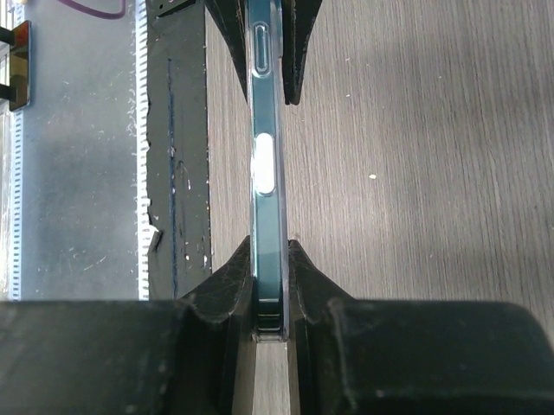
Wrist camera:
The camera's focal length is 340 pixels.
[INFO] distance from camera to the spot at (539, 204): 0.237 meters
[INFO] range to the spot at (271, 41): 0.112 meters
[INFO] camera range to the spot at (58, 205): 0.560 meters
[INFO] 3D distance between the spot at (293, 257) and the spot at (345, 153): 0.214 meters
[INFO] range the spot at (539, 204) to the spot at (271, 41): 0.231 meters
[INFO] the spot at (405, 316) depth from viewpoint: 0.033 meters
